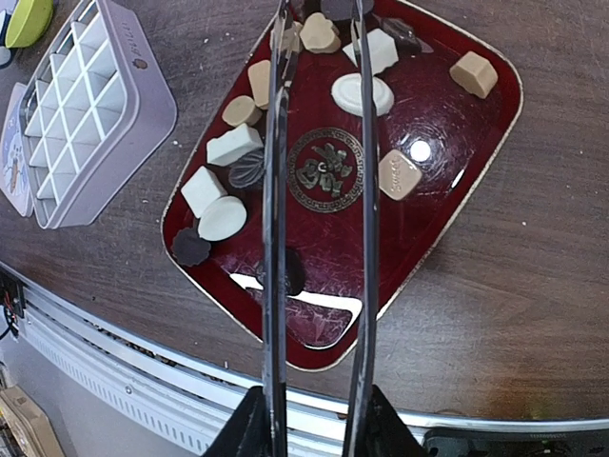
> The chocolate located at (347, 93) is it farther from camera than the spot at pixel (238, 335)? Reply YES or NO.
NO
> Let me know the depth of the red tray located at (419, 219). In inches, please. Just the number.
7.4
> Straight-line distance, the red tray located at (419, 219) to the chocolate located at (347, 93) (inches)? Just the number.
3.4
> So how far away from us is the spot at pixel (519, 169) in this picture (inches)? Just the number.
6.6
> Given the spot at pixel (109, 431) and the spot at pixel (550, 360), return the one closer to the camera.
spot at pixel (550, 360)
